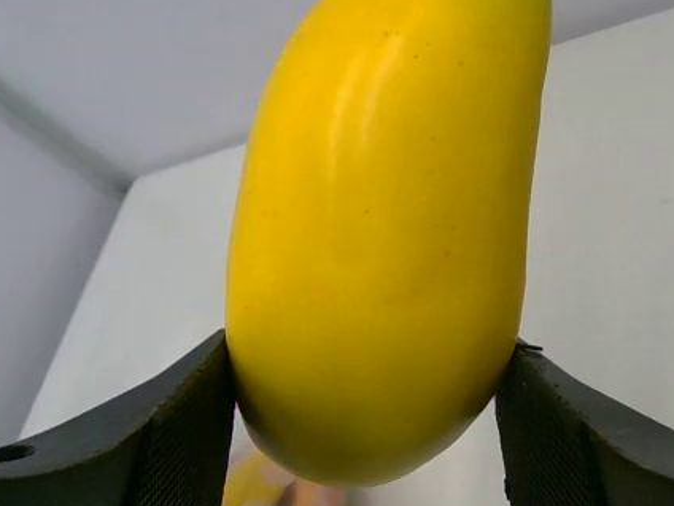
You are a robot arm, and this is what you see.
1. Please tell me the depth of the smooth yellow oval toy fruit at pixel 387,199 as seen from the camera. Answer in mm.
103 mm
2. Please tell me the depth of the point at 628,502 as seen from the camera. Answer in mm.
65 mm
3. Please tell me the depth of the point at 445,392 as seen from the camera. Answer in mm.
113 mm
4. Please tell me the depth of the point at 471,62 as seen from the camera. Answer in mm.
102 mm
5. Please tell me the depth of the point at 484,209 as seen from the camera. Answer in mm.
108 mm
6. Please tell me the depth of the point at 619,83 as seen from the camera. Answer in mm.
545 mm
